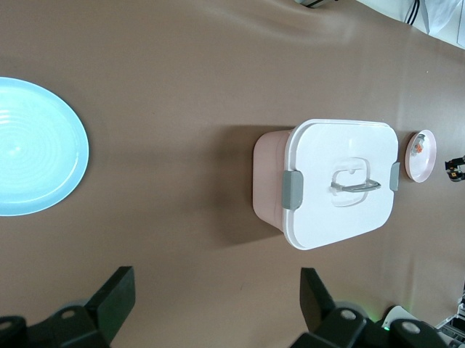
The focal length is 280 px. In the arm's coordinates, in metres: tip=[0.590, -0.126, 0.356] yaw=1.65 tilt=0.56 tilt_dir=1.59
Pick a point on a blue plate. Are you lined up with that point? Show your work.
Blue plate: pixel (29, 160)
Where the gripper would land: (114, 194)
Error right in the picture ≈ -0.111 m
Error up in the picture ≈ 0.062 m
Picture right, in the arm's axes = (cos(yaw), sin(yaw)) = (cos(1.65), sin(1.65)) = (-0.079, 0.997)
Picture up, in the arm's axes = (-sin(yaw), cos(yaw)) = (-0.997, -0.079)
Move = error right · picture right + error up · picture up = -0.111 · (-0.079, 0.997) + 0.062 · (-0.997, -0.079) = (-0.053, -0.116) m
New position = tip + move = (0.590, -0.126) + (-0.053, -0.116) = (0.537, -0.242) m
Length of the move = √((-0.053)² + (-0.116)²) = 0.128 m
Lined up (within 0.02 m)? 0.128 ≥ 0.02, so no
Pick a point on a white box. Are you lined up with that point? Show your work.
White box: pixel (341, 148)
Where the gripper would land: (114, 194)
Error right in the picture ≈ 0.379 m
Error up in the picture ≈ 0.067 m
Picture right, in the arm's axes = (cos(yaw), sin(yaw)) = (cos(1.65), sin(1.65)) = (-0.079, 0.997)
Picture up, in the arm's axes = (-sin(yaw), cos(yaw)) = (-0.997, -0.079)
Move = error right · picture right + error up · picture up = 0.379 · (-0.079, 0.997) + 0.067 · (-0.997, -0.079) = (-0.097, 0.373) m
New position = tip + move = (0.590, -0.126) + (-0.097, 0.373) = (0.493, 0.247) m
Length of the move = √((-0.097)² + 0.373²) = 0.385 m
Lined up (within 0.02 m)? 0.385 ≥ 0.02, so no
